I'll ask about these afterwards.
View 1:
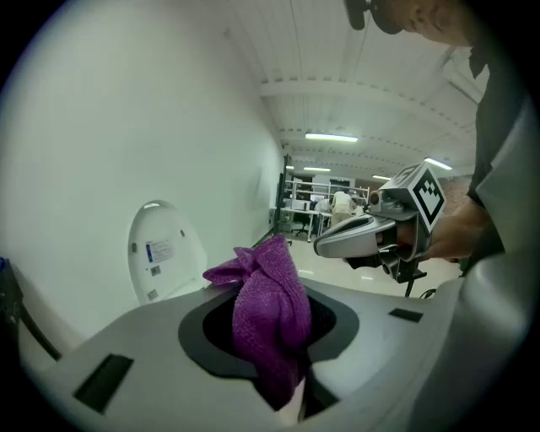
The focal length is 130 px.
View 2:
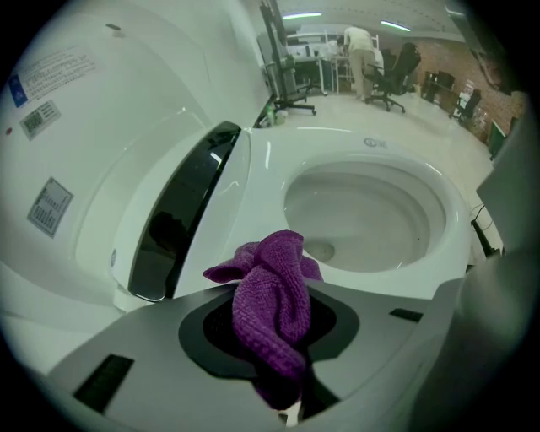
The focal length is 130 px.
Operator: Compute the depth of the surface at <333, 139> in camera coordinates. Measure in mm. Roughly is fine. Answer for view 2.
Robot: 225 mm
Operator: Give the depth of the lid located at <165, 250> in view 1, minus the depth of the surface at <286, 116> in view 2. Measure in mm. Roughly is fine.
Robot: -793 mm
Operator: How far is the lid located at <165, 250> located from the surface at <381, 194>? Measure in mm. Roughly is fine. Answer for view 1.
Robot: 769 mm
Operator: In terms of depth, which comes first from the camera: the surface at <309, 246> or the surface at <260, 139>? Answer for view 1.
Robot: The surface at <260, 139>
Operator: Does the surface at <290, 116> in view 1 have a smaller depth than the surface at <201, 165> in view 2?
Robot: Nope
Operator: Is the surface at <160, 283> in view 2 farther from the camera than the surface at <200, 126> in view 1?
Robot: Nope
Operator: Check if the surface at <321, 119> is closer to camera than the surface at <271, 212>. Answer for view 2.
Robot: Nope
